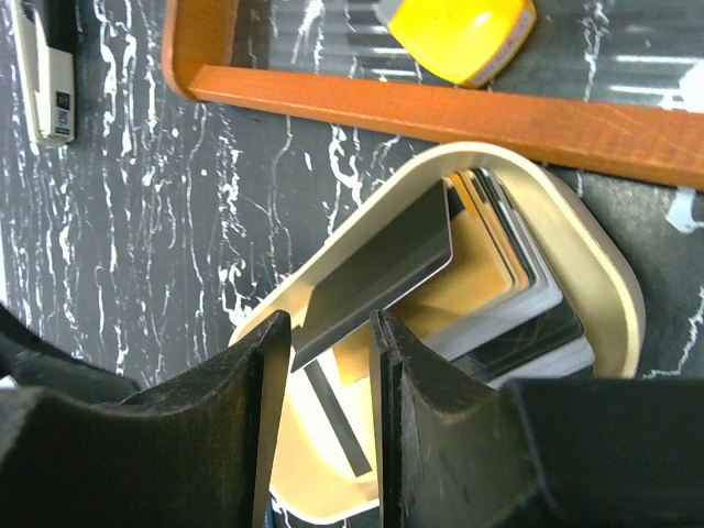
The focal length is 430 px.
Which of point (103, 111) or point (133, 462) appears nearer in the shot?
point (133, 462)

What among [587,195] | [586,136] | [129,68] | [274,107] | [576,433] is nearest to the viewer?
[576,433]

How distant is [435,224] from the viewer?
154 mm

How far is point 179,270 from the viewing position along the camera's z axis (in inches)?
13.14

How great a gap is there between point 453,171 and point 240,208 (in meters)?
0.161

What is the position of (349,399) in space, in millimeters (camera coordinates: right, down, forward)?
(-2, 69, 227)

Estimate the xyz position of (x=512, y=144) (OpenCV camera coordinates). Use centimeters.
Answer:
(5.4, -4.2, 14.5)

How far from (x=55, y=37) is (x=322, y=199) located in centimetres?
36.9

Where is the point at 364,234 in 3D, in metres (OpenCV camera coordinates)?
(0.005, -0.014, 0.185)

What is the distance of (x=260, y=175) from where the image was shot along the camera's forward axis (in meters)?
0.267

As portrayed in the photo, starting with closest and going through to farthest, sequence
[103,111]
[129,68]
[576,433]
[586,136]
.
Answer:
[576,433], [586,136], [129,68], [103,111]

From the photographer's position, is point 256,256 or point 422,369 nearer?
point 422,369

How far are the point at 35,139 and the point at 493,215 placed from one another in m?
0.473

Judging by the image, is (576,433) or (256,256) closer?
(576,433)

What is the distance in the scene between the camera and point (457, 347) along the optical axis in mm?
164

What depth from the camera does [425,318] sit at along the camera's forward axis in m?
0.164

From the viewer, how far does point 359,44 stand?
21.2 centimetres

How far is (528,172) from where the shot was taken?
14.2 centimetres

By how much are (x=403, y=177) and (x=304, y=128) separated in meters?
0.100

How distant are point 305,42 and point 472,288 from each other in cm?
16.7

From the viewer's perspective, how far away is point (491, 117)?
15.1 centimetres

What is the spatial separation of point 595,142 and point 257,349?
115 mm

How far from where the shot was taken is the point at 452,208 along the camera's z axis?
162mm
